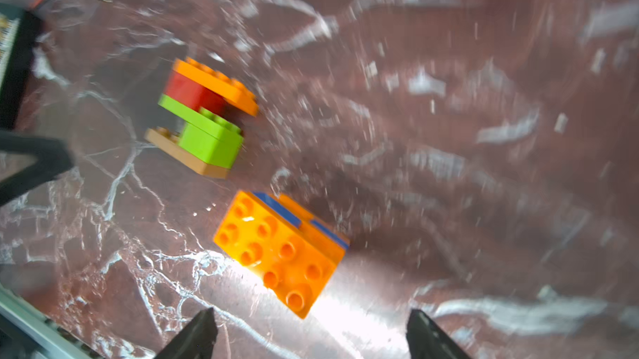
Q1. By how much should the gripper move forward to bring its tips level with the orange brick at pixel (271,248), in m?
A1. 0.034 m

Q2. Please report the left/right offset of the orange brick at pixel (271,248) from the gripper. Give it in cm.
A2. 2.0 cm left

